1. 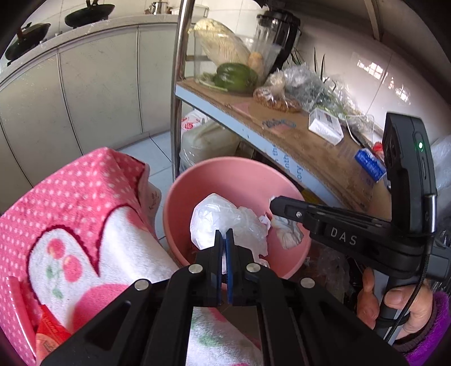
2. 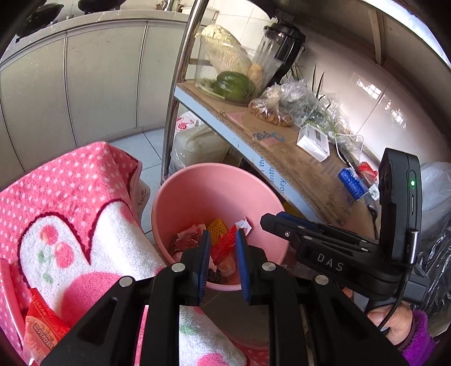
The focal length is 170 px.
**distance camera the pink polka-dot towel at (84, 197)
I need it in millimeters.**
170

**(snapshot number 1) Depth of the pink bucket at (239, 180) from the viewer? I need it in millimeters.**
339

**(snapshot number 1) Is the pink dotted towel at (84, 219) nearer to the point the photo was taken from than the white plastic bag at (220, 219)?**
No

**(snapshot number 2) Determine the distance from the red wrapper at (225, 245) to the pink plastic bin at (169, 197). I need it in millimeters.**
174

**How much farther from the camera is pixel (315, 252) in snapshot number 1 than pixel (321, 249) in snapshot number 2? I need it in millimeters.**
334

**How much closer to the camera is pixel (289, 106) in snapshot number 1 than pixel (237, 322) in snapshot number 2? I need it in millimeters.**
68

